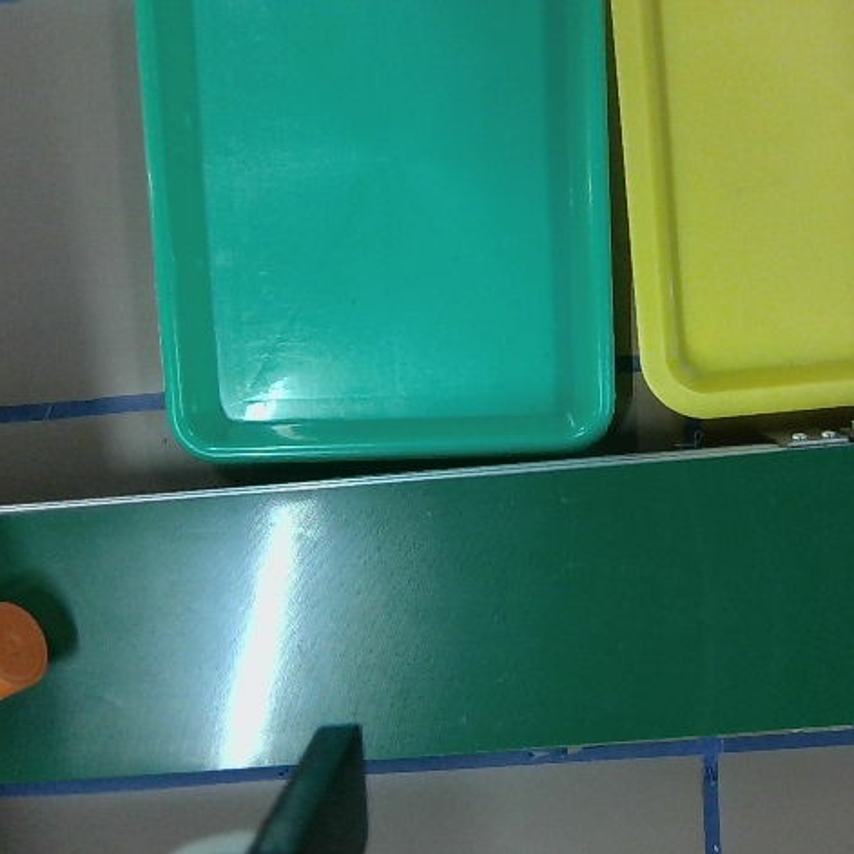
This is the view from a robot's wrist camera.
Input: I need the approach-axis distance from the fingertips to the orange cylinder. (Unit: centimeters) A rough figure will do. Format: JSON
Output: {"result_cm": 26}
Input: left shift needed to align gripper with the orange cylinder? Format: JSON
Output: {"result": true}
